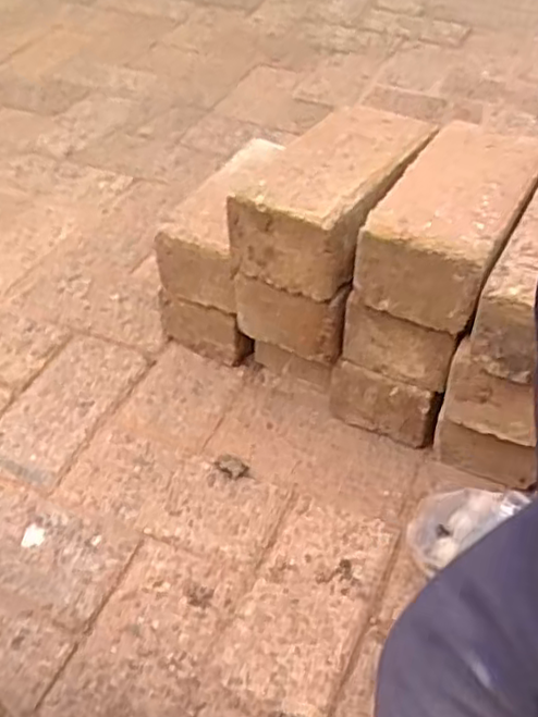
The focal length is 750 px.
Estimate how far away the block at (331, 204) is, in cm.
69.0
